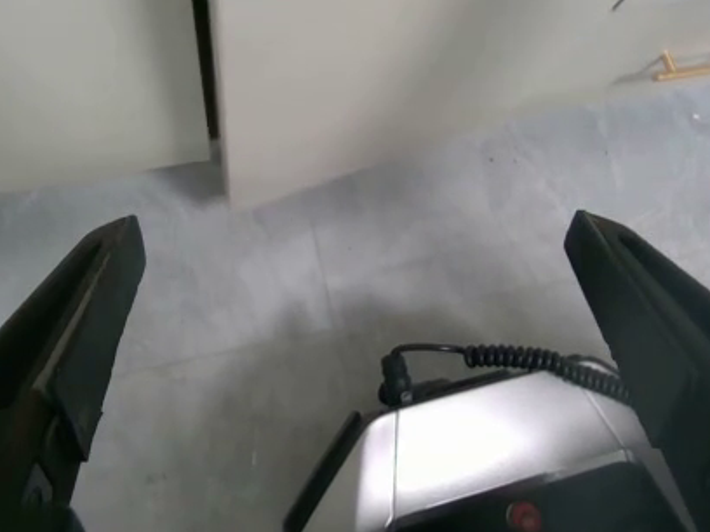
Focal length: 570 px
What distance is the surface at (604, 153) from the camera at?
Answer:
93.2 cm
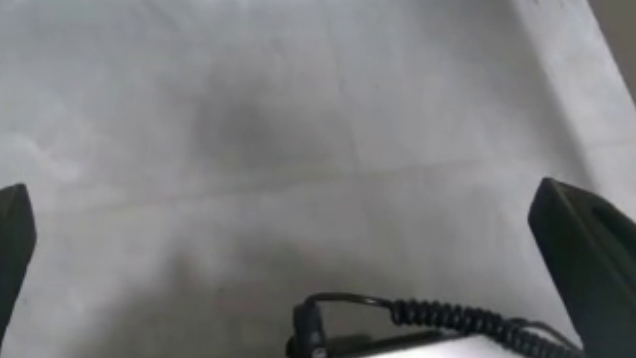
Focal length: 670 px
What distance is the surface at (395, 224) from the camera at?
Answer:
82.4 cm
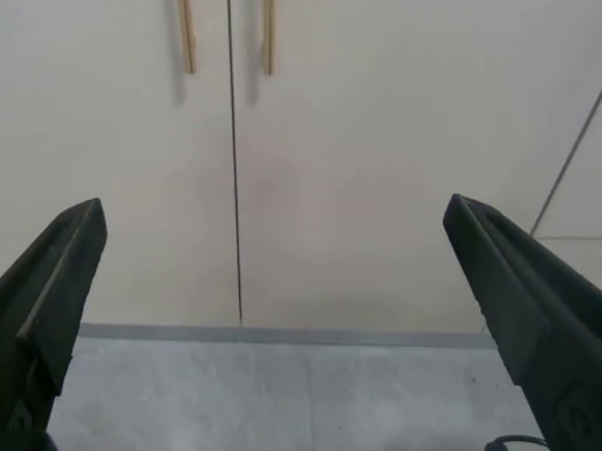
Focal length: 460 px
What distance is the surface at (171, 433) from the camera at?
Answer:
73.4 cm
